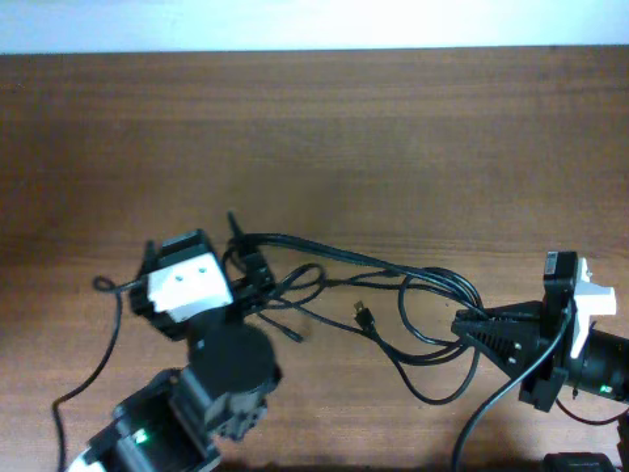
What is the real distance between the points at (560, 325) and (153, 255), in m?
0.395
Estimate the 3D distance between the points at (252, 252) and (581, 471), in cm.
45.7
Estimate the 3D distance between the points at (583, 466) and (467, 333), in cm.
26.0
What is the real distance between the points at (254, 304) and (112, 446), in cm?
17.7
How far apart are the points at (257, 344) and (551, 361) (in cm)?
28.1
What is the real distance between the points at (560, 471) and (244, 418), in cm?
40.6
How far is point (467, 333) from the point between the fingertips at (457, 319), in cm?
1.6
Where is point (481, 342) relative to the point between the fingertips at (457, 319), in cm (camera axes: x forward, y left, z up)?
-0.6, -2.1, -2.2
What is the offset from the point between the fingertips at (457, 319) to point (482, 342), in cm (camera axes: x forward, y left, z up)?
-0.7, -2.2, -2.2
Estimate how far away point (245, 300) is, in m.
0.564
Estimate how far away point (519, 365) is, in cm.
55.4
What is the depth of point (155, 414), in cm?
48.3
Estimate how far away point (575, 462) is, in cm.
69.3
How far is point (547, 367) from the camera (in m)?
0.551
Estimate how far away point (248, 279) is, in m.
0.544
